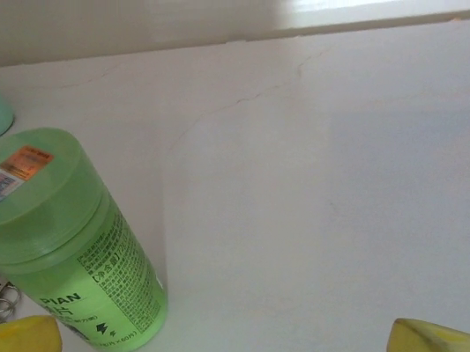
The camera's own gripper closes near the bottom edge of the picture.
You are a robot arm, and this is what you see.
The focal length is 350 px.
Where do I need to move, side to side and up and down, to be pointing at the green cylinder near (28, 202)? Left 5.8 centimeters / up 2.9 centimeters
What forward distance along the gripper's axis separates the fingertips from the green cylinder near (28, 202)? Approximately 2.2 centimeters
